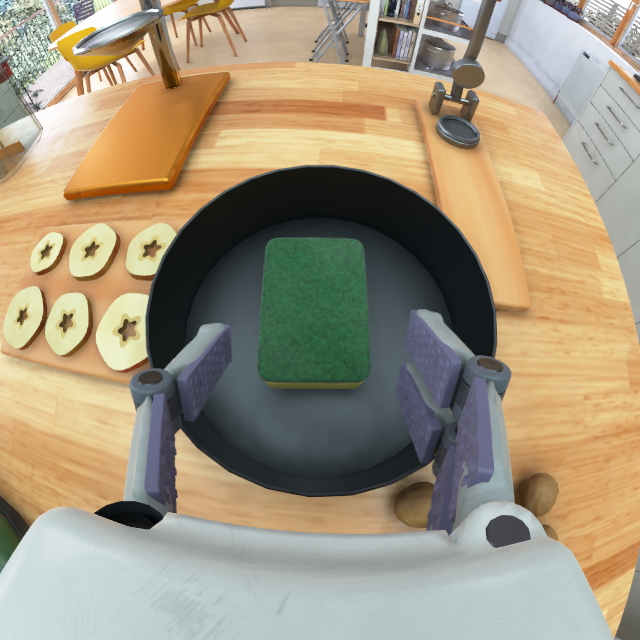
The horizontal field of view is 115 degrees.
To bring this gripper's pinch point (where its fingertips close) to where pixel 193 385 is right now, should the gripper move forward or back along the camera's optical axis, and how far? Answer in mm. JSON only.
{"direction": "back", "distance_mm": 29}

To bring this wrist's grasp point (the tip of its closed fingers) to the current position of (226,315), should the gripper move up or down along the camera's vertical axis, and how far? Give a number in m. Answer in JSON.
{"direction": "up", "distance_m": 0.021}

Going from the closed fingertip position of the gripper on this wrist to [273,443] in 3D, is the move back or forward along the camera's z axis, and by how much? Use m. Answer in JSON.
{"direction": "forward", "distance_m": 0.063}

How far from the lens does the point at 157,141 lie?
10.75 inches

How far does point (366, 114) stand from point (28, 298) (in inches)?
15.88

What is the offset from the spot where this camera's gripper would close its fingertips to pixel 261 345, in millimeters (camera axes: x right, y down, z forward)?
(-32, -4, 51)

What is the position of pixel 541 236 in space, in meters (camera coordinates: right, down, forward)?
(0.226, -0.085, 0.263)

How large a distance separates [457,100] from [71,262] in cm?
43.1

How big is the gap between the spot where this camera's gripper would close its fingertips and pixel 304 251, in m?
0.096

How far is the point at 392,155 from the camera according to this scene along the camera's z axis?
28.9cm

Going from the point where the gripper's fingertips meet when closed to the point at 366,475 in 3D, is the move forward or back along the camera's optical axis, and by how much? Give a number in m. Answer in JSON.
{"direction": "forward", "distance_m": 0.035}

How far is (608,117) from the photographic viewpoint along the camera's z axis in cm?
107.0

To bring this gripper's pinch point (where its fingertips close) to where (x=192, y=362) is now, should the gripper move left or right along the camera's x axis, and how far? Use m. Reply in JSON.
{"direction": "left", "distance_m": 0.043}

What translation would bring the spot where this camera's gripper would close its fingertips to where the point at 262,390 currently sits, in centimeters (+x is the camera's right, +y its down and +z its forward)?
(-3.6, 2.8, 7.5)

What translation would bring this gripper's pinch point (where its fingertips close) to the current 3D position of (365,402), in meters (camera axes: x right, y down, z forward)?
(0.031, 0.036, 0.074)

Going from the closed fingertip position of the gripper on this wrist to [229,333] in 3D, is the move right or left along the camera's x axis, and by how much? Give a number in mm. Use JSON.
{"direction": "left", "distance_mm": 38}

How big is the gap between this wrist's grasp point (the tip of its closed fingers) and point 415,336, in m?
0.042

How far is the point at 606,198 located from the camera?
1253mm

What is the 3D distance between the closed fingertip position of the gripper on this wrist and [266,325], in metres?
0.064

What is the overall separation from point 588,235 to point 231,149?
412 mm
